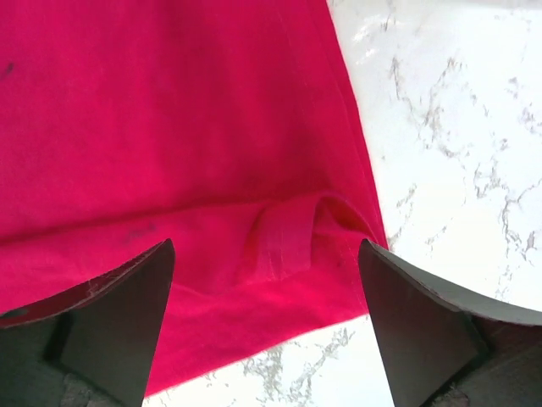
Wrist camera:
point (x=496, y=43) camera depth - 17.7 cm
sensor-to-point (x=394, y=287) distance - 10.8 cm
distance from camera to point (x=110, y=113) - 16.5 cm
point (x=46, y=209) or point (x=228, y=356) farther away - Point (x=228, y=356)
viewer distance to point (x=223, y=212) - 17.7 cm
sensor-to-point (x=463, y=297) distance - 8.4 cm
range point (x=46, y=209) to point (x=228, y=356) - 13.3 cm
